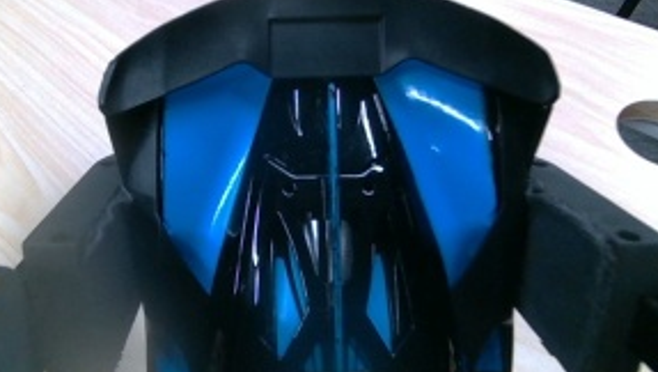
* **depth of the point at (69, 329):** 6.2 cm
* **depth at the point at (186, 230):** 7.1 cm
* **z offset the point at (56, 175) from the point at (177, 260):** 22.4 cm
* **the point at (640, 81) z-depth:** 32.3 cm
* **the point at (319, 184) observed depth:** 7.3 cm
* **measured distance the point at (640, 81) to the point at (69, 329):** 35.3 cm
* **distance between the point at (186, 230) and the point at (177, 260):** 0.5 cm
